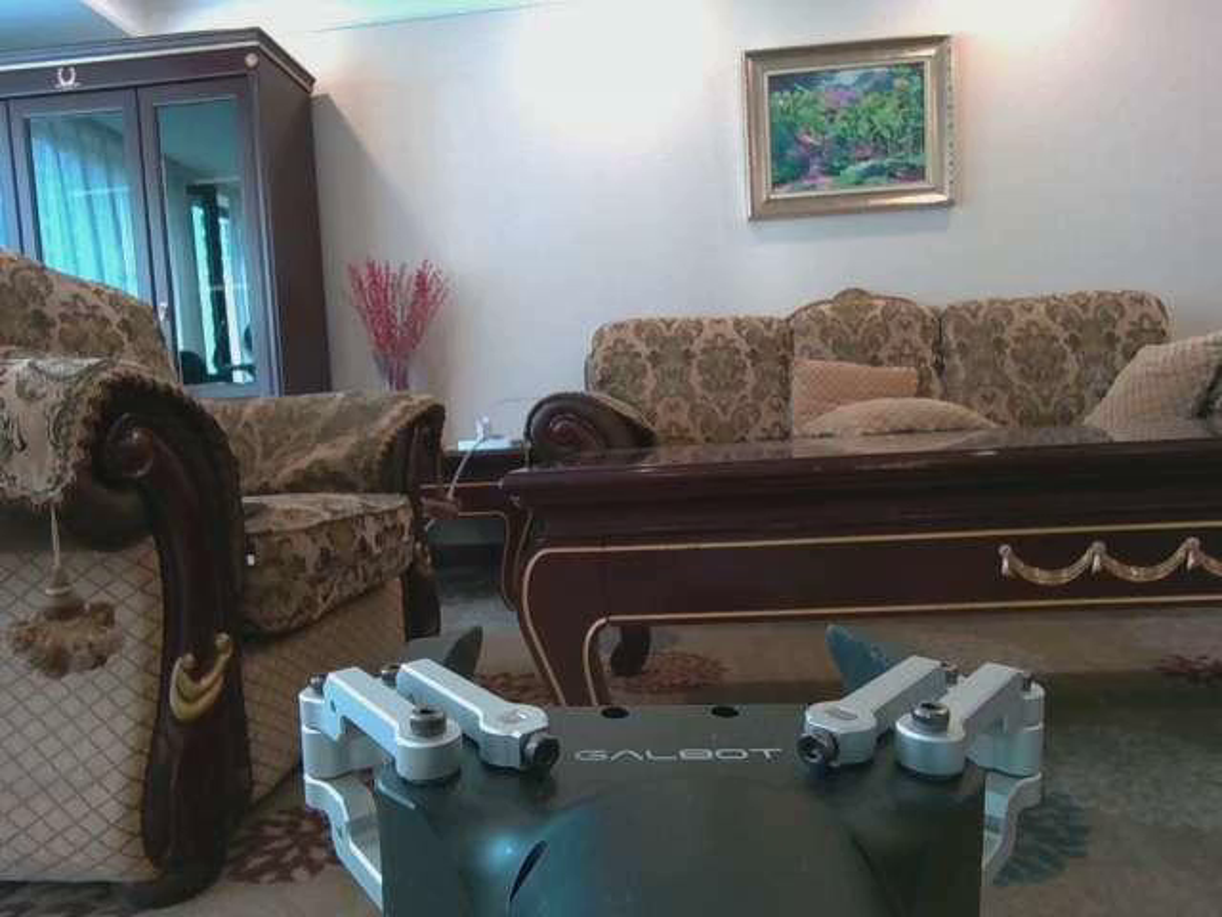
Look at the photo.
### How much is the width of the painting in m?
0.8 m

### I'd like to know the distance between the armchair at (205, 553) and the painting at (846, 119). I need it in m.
2.9 m

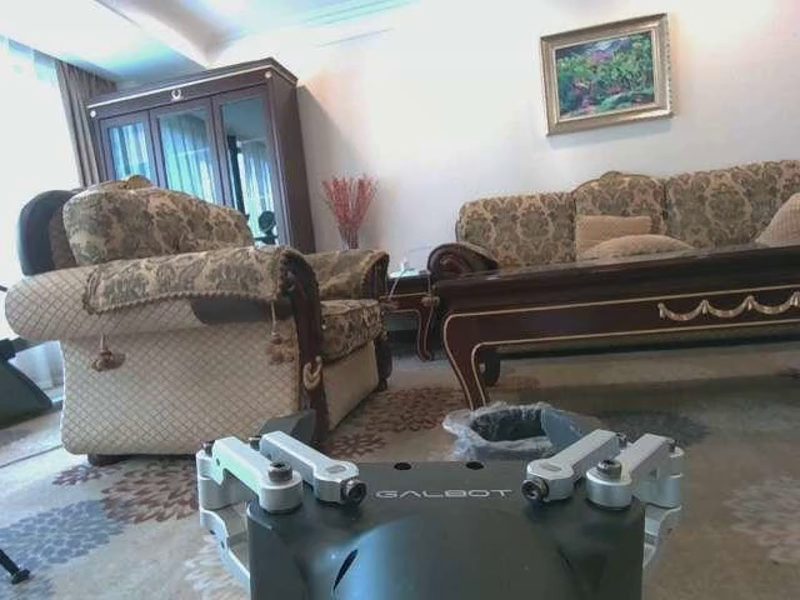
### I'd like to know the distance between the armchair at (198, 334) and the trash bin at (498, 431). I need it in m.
1.0 m

